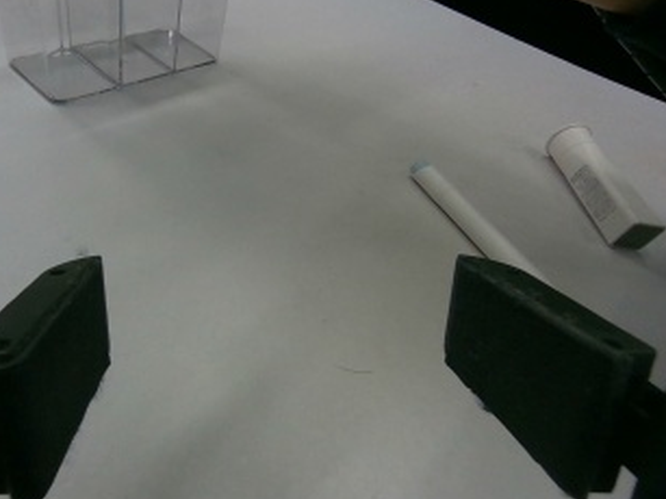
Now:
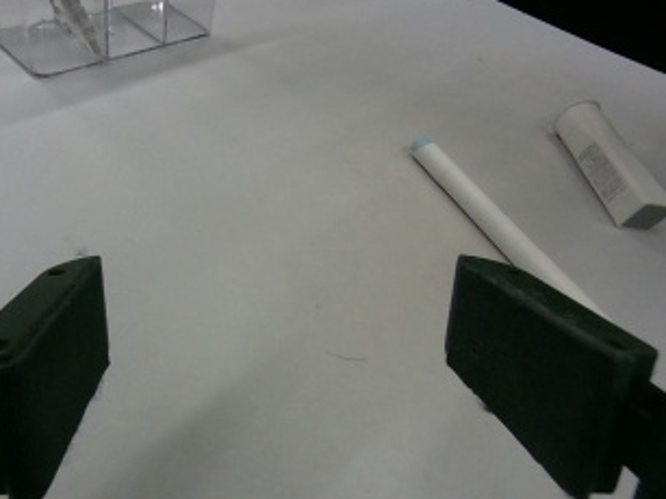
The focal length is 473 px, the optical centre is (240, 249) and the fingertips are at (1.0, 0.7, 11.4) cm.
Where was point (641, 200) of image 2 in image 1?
[631, 220]
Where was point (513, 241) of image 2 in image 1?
[508, 258]
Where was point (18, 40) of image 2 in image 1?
[37, 67]
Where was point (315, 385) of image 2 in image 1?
[321, 395]
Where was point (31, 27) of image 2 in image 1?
[49, 55]
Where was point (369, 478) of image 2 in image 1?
[376, 484]
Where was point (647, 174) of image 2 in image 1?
[637, 195]
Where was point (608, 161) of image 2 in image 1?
[599, 183]
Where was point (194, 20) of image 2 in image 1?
[202, 48]
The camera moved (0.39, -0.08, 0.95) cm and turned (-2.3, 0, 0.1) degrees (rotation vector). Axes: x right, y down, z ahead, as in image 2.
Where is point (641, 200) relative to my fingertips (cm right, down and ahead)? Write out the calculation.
In image 1: (631, 220)
Lens distortion: small
Corrected for the turn = (631, 220) rotated by (2.3, 0, -0.1) degrees = (632, 200)
Disparity in x = 632 - 641 = -9 px, too small to triangulate
Depth ≈ 23.9 cm
Right of the camera ≈ 20.5 cm
Down from the camera ≈ -2.5 cm
Offset = (right, down, depth) - fingertips = (20.5, -2.5, 23.9) - (1.0, 0.7, 11.4) = (19.5, -3.2, 12.5) cm
Between the fingers? no
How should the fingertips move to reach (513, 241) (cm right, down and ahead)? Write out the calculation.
In image 1: (508, 258)
Lens distortion: small
Corrected for the turn = (508, 258) rotated by (2.3, 0, -0.1) degrees = (508, 239)
Disparity in x = 508 - 513 = -5 px, too small to triangulate
Depth ≈ 21.3 cm
Right of the camera = (x - centre x) · depth / focal length = (513 - 240) · 21.3 / 473 = 12.3 cm
Down from the camera = (y - centre y) · depth / focal length = (241 - 249) · 21.3 / 473 = -0.4 cm
Offset = (right, down, depth) - fingertips = (12.3, -0.4, 21.3) - (1.0, 0.7, 11.4) = (11.3, -1.1, 9.9) cm
Between the fingers? no
